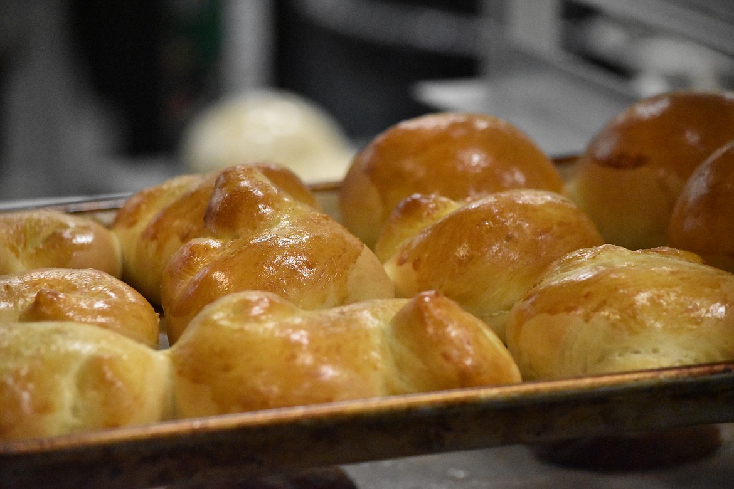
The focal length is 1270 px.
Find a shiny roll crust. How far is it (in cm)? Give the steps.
Pixel: (329, 353)
Edges: (171, 358), (503, 347)
Size in the image = sqrt((503 - 171)**2 + (358 - 347)**2) = 332 px
Real size ~ 9.7 cm
Distance from the camera = focal length * real size / size in the image = 1270 * 9.7 / 332 = 37.1 cm
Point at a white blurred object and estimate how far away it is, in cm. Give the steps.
Pixel: (268, 135)
Edges: (187, 130), (349, 143)
Size in the image = sqrt((349 - 187)**2 + (143 - 130)**2) = 163 px
Real size ~ 11.3 cm
Distance from the camera = focal length * real size / size in the image = 1270 * 11.3 / 163 = 88.0 cm
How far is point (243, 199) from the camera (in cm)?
42.0
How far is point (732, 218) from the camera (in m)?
0.423
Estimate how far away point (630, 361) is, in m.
0.381
